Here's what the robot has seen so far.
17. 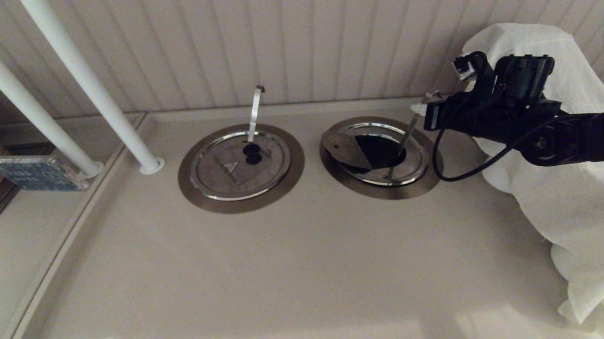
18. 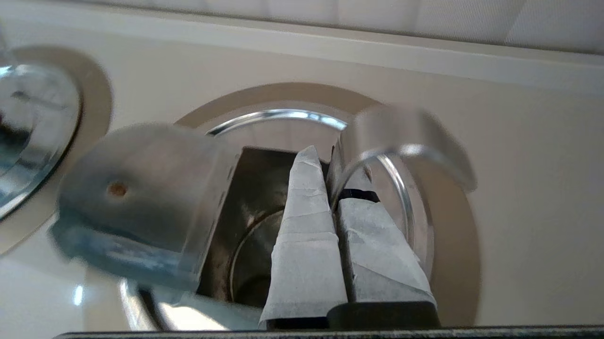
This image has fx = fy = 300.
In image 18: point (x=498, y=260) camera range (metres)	0.22
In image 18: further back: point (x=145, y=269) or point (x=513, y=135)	point (x=513, y=135)
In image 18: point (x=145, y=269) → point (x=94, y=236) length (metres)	0.04
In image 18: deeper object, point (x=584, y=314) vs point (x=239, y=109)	point (x=239, y=109)
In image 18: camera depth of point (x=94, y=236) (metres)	0.22
